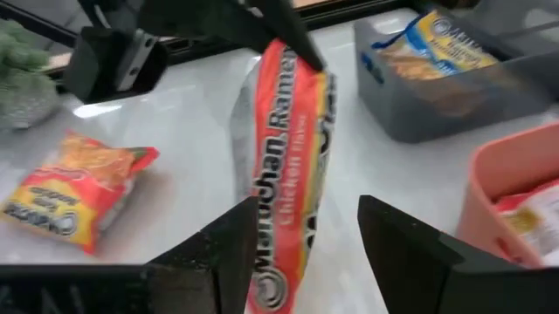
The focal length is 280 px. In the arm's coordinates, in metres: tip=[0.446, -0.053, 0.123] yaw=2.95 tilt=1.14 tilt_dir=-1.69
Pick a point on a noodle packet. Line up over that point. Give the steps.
Noodle packet: at (284, 174)
Spot straight below the gripper: (310, 222)
Error right in the image ≈ -0.009 m
Error up in the image ≈ 0.014 m
Image right, in the arm's axes = (cos(yaw), sin(yaw)) = (cos(2.95), sin(2.95)) = (-0.982, 0.190)
Image up, in the arm's axes = (-sin(yaw), cos(yaw)) = (-0.190, -0.982)
Move = error right × image right + error up × image up = -0.009 × (-0.982, 0.190) + 0.014 × (-0.190, -0.982) = (0.006, -0.015) m
Goal = tip + move = (0.446, -0.053) + (0.006, -0.015) = (0.452, -0.068) m
Length of the move = √(0.006² + (-0.015)²) = 0.016 m
Lined up before the move (within 0.02 m)? 0.016 < 0.02, so yes
